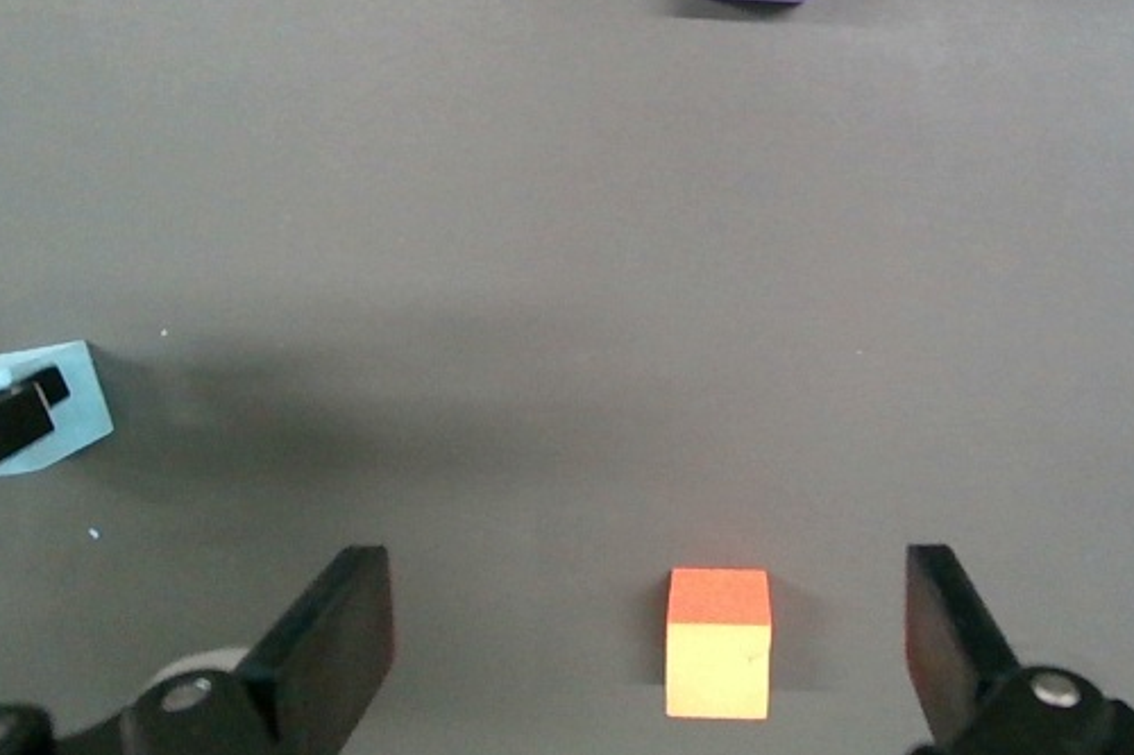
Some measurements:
Is the orange block near (720, 620) thinner than 90 mm across? Write 1 for yes and 0 for no. 1
Looking at the frame, which way is the orange block near (720, 620) from the blue block near (80, 420), up or down? Down
When the orange block near (720, 620) is moved to the blue block near (80, 420), does it go right or left in the photo? Left
